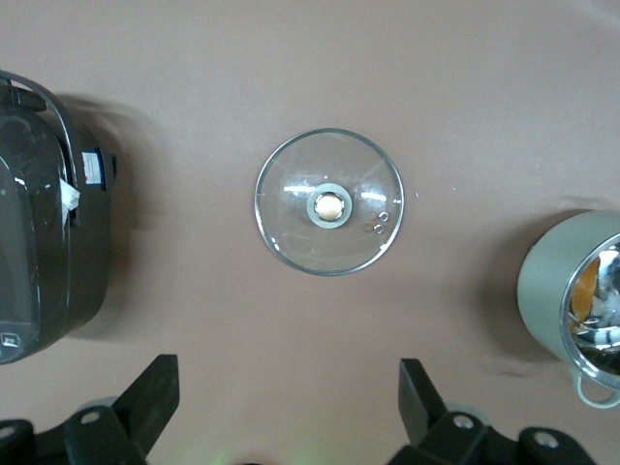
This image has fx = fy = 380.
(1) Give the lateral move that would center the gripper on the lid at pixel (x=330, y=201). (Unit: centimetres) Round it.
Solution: 4 to the right
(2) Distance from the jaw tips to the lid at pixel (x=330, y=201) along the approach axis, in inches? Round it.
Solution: 16
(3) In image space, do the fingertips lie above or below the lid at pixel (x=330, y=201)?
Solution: below
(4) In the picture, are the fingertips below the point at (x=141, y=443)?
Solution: no
